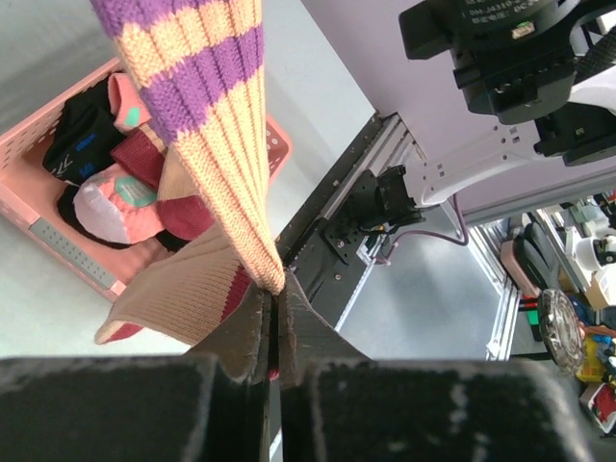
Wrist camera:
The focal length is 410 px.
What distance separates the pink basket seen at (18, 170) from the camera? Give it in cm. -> around 40 cm
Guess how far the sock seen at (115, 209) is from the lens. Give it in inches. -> around 16 in
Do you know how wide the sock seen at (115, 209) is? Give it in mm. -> around 84 mm
